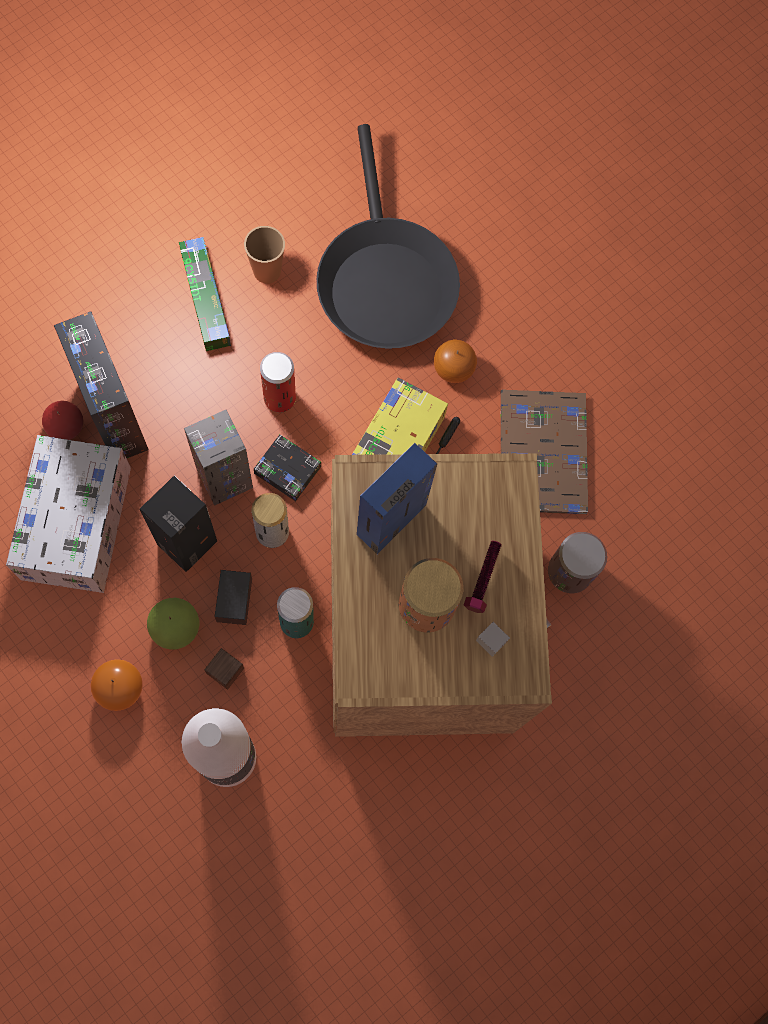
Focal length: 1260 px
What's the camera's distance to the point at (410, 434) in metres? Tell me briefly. About 2.01m.
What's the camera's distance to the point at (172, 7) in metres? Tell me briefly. About 2.29m.
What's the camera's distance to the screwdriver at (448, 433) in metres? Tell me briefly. About 2.07m.
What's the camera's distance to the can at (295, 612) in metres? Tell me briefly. About 1.85m.
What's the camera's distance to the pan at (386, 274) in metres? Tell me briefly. About 2.16m.
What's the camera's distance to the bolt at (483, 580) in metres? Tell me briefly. About 1.64m.
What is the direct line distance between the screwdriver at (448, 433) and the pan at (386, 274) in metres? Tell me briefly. Roughly 0.31m in a straight line.
